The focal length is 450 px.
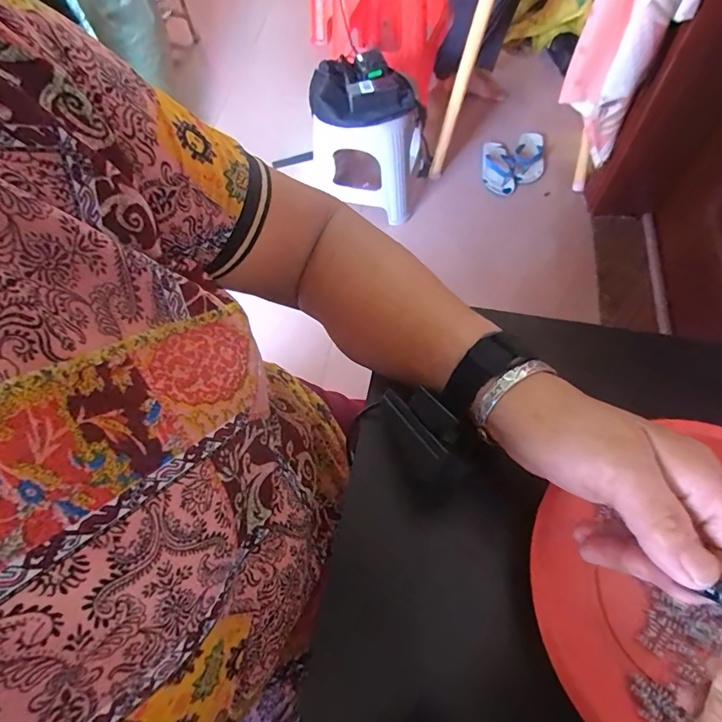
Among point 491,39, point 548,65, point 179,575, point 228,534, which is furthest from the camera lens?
point 548,65

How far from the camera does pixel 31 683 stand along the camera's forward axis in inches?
6.17

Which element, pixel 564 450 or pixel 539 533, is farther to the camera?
pixel 539 533

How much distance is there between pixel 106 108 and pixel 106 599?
0.730 ft

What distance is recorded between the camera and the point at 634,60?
40.08 inches

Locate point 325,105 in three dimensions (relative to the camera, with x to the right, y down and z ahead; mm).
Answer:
(-94, -673, 1178)

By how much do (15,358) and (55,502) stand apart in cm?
6.0

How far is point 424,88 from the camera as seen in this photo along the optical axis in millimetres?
1778

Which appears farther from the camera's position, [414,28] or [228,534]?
[414,28]

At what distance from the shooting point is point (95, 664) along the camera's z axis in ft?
0.564

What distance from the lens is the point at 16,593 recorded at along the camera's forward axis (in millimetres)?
157

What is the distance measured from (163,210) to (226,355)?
0.088 metres

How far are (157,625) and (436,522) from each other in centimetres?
19.1

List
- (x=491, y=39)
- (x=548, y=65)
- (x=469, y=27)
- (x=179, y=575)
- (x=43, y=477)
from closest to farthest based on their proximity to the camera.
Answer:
(x=43, y=477), (x=179, y=575), (x=469, y=27), (x=491, y=39), (x=548, y=65)

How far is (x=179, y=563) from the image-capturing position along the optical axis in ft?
0.684

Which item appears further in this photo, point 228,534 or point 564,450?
point 228,534

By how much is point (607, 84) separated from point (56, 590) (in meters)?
1.390

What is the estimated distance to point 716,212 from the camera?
1.060m

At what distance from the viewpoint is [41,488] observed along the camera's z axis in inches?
6.98

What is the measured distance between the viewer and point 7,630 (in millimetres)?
149

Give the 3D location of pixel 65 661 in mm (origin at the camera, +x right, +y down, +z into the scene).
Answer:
(-108, 110, 164)

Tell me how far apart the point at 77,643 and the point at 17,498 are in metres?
0.058

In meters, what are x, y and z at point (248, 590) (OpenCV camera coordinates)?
(-0.066, 0.134, 0.260)
